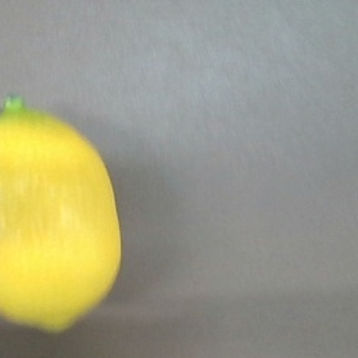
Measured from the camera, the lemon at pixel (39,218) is 6.9 inches away.
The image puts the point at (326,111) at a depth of 9.2 inches.
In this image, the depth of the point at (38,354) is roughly 8.7 inches.
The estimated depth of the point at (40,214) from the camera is 6.9 inches.
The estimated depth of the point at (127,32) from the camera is 8.5 inches.
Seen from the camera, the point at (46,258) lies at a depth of 7.0 inches.
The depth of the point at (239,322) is 9.2 inches.
